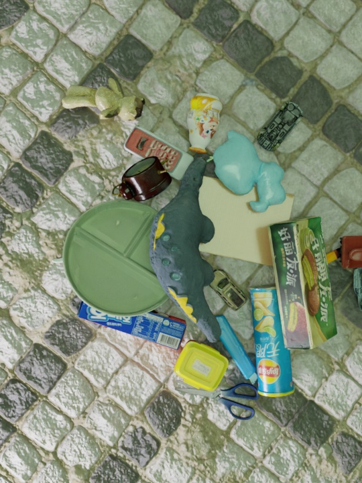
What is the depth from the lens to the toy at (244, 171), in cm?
119.1
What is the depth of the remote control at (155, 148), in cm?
120.0
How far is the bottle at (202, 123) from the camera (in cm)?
118.0
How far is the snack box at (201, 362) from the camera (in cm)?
119.0
